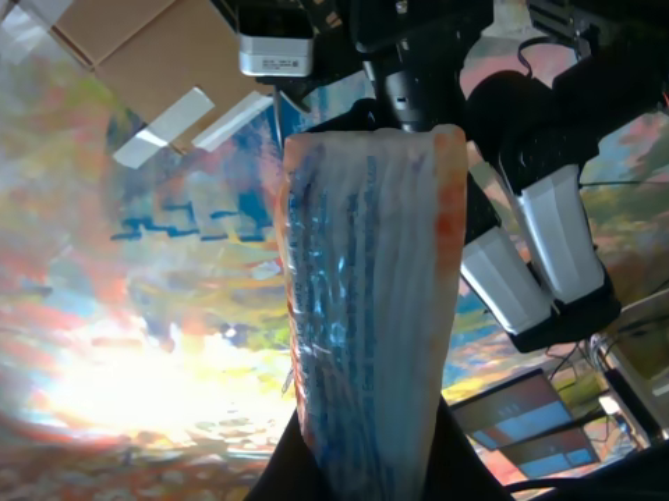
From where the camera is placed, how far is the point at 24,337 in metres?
1.182

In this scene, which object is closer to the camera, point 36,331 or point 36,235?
point 36,235

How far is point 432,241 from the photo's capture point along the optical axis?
0.063 meters

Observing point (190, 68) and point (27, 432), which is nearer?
point (190, 68)

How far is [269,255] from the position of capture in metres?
1.150

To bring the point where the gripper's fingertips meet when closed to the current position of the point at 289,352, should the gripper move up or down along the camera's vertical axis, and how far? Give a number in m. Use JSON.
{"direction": "down", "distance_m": 0.284}

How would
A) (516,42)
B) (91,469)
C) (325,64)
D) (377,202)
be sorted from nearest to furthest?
1. (377,202)
2. (325,64)
3. (516,42)
4. (91,469)

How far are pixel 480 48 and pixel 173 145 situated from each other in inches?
25.54

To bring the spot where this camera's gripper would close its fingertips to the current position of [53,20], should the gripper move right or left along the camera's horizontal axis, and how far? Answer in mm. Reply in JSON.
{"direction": "left", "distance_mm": 455}

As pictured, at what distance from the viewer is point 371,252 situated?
6.3cm

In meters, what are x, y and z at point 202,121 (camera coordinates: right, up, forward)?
(-0.255, 0.252, 0.894)

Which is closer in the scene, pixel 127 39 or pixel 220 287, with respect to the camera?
pixel 127 39

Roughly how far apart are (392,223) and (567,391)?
194.3cm

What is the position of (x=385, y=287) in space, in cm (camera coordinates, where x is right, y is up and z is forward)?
(0.7, -0.5, 6.4)

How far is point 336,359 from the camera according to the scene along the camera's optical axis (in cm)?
6.6

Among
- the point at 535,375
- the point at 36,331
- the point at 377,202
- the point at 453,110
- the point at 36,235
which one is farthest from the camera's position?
the point at 535,375

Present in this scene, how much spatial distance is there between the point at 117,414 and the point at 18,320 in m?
0.481

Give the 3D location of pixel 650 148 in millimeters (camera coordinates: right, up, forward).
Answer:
(788, 255, 1077)

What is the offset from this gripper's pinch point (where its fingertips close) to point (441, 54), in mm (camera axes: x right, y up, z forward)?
(47, 130, 122)

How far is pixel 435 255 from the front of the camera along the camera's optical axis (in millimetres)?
63

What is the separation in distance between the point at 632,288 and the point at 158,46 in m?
1.515

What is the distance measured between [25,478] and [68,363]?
0.675m

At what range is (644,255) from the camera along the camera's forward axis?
1.334 meters

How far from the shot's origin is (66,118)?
2.796 feet

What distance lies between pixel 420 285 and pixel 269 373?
1477 millimetres

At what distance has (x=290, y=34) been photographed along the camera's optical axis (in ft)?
0.834

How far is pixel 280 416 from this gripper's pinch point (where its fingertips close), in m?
1.672
